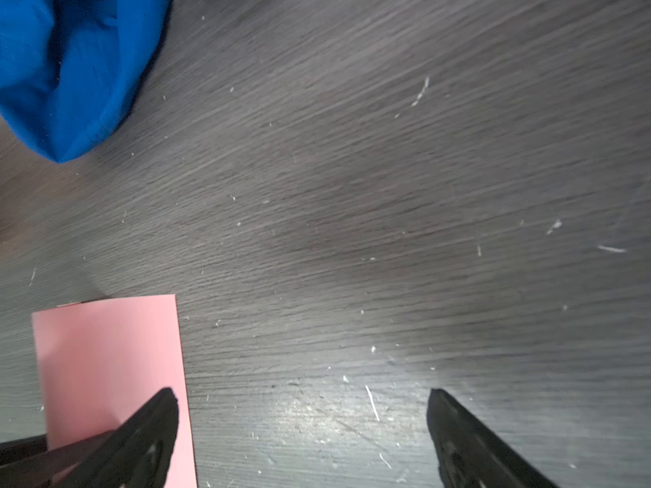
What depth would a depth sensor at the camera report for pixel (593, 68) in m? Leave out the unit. 0.105
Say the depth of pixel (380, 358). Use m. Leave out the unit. 0.132
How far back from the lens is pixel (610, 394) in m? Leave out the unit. 0.107
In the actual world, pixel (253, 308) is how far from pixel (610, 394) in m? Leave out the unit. 0.152
